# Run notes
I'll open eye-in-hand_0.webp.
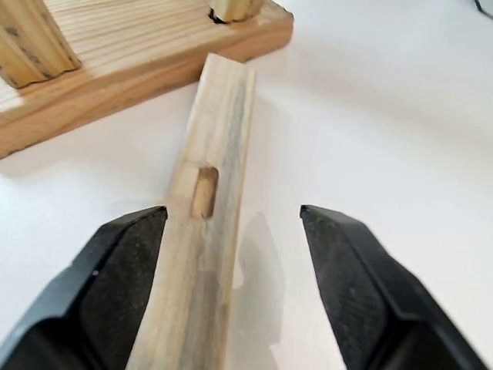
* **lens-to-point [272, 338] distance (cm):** 10.4
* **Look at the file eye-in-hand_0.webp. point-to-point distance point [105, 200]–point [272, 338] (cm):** 10.7
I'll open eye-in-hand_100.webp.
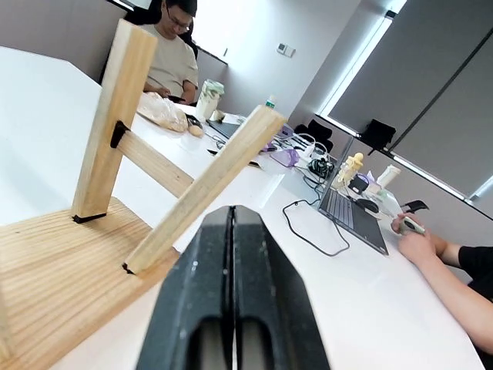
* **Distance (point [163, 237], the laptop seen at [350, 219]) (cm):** 62.3
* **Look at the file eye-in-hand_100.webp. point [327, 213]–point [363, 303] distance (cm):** 28.1
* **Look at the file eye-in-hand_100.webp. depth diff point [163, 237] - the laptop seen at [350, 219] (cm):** -47.9
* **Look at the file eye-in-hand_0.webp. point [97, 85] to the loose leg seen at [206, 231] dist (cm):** 11.4
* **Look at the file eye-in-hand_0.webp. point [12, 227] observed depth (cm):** 11.1
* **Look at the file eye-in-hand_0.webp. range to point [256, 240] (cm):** 12.7
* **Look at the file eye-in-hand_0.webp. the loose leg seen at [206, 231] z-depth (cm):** 11.3
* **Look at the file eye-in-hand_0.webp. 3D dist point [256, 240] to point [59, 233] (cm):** 9.8
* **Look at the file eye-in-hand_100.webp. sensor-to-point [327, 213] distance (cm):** 65.7
